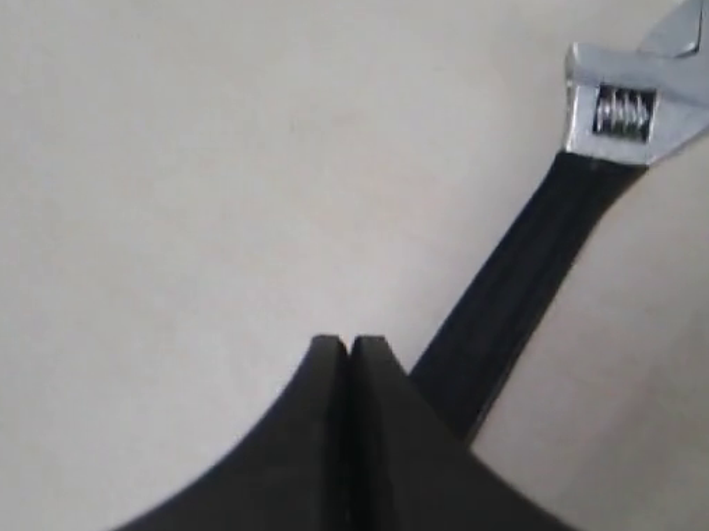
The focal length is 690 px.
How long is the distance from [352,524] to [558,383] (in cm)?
11.4

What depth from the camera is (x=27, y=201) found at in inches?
9.18

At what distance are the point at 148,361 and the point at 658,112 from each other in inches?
6.84

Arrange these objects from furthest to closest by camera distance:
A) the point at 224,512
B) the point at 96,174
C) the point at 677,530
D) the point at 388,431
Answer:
the point at 96,174 → the point at 677,530 → the point at 388,431 → the point at 224,512

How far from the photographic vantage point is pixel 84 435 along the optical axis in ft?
0.703

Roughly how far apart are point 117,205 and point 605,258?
15.6cm

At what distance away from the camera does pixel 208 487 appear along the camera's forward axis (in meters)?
0.071

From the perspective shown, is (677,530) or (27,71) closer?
(677,530)

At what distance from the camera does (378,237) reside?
21.7cm

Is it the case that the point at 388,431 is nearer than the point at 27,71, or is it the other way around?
the point at 388,431

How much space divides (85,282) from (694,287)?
0.186 meters

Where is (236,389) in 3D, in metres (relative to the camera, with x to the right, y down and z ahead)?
(-0.036, 0.038, 0.212)

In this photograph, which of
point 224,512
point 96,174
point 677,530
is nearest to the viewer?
point 224,512

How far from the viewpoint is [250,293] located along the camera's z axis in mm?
218

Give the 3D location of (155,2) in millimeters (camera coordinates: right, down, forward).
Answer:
(-72, -96, 243)

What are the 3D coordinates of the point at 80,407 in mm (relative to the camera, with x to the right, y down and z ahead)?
(-85, 44, 216)

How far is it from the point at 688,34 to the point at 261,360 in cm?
16.6

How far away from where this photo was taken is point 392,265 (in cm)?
21.4

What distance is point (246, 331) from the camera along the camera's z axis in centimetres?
21.5

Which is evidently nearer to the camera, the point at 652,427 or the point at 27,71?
the point at 652,427

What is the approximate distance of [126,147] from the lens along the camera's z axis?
9.17 inches

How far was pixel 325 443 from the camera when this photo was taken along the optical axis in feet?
0.271
